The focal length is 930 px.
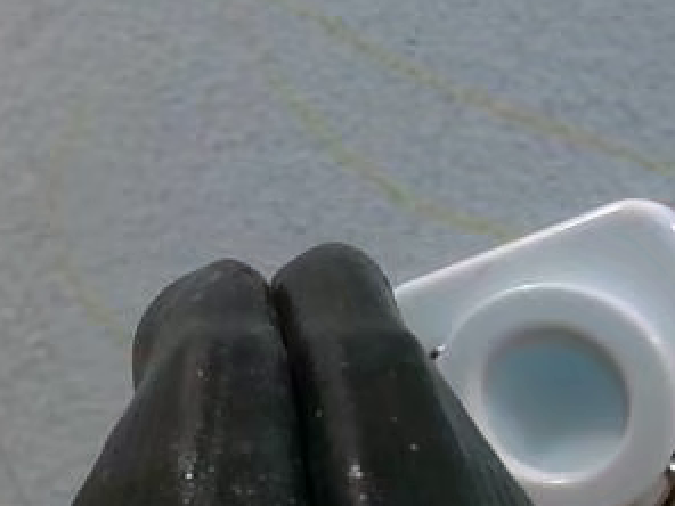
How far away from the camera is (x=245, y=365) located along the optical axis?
7.2 cm

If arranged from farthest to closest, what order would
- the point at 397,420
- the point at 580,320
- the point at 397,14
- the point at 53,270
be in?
the point at 53,270, the point at 397,14, the point at 580,320, the point at 397,420

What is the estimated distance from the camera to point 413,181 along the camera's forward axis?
132 mm

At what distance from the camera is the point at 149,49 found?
154 millimetres

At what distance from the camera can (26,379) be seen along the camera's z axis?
0.522ft

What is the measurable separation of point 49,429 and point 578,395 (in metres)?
0.089

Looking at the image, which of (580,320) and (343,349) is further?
(580,320)

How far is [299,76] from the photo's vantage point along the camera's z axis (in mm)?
141

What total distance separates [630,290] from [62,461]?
0.313ft

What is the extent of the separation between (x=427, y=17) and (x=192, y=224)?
0.157 ft

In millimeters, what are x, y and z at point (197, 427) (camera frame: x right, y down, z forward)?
(-10, 12, 65)

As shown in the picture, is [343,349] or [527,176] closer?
[343,349]

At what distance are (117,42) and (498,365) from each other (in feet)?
0.283

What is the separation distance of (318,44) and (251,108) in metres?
0.014

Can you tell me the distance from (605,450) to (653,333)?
0.57 inches

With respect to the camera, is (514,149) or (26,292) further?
(26,292)

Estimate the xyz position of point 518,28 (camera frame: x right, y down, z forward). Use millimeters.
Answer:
(24, -30, 128)

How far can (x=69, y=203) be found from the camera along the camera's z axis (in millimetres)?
159

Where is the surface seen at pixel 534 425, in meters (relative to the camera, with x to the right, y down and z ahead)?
(0.023, 0.021, 0.116)

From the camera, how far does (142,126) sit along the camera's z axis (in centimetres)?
15.3

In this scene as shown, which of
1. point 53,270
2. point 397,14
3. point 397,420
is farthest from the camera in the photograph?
point 53,270

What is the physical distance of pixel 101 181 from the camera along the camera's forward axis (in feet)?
0.514

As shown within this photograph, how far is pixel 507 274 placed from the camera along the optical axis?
121 mm
